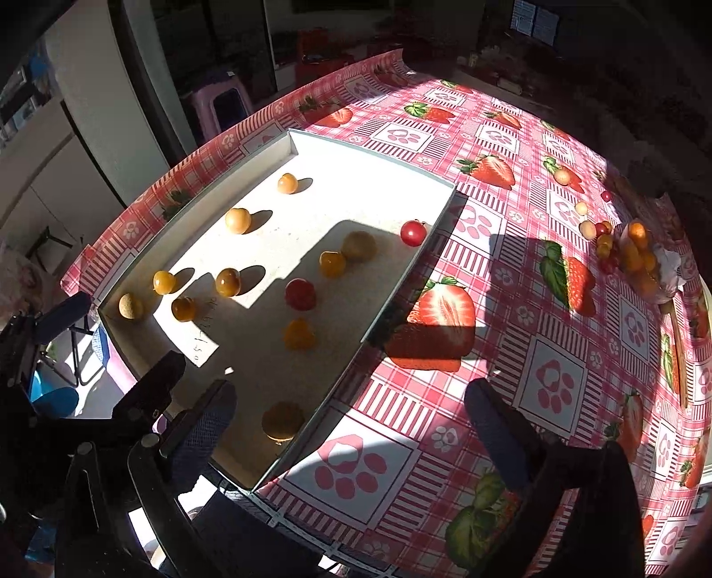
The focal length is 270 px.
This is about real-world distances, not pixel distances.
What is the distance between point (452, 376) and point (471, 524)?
0.115 metres

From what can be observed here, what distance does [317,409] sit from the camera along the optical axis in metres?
0.143

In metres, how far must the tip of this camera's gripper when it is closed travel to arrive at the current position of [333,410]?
0.057

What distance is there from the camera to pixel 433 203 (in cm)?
24.8

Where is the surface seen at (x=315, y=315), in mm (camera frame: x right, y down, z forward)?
(-25, 9, 200)

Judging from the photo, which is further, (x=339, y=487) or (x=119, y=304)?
(x=119, y=304)

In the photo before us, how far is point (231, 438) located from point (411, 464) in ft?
0.403

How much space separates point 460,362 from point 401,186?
177 mm

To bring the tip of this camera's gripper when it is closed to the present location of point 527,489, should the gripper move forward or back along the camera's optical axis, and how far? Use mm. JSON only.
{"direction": "back", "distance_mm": 78}

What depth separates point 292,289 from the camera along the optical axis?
0.624 ft

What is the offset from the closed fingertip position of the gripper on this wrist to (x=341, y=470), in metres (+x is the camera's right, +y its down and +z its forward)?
(-0.006, 0.072, 0.025)

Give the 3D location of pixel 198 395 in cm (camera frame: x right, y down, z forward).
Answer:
(-11.1, 6.7, 17.1)

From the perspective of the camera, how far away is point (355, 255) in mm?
206

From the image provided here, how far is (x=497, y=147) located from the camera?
12.53 inches

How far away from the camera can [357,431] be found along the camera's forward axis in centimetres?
16.6

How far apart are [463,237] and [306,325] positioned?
16.6cm

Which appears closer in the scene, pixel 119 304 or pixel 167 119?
pixel 119 304

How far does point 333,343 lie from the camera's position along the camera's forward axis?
19.1 cm

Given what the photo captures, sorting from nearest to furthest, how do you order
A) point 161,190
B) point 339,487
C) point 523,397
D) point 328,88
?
point 339,487
point 523,397
point 161,190
point 328,88

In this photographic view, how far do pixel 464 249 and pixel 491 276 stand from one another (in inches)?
1.38

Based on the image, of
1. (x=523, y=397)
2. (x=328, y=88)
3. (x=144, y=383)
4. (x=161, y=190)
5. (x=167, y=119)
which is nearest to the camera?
(x=144, y=383)

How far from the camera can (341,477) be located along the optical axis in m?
0.152

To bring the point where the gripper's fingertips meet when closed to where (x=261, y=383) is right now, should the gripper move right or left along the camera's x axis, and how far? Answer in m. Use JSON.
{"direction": "left", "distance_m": 0.062}

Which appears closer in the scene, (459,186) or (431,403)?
(431,403)

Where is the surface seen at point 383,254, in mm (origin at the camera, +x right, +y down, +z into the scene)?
(29, -41, 224)

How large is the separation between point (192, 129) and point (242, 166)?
1.176 m

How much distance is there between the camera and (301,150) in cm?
29.2
